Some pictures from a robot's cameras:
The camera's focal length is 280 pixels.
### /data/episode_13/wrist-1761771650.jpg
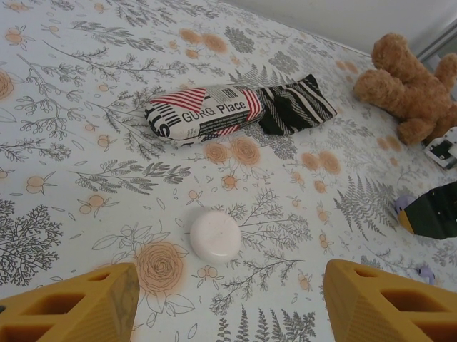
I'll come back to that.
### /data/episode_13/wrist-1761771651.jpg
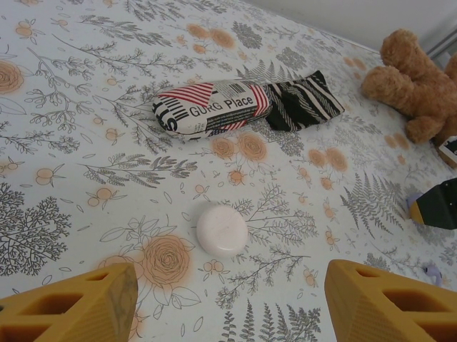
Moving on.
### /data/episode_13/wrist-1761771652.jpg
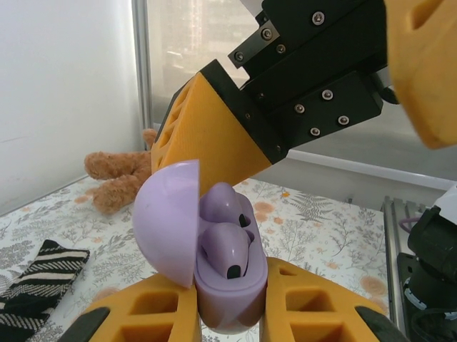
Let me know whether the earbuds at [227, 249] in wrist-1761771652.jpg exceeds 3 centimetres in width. no
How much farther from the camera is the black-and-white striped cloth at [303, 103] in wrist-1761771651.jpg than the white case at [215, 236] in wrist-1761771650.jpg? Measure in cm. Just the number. 16.9
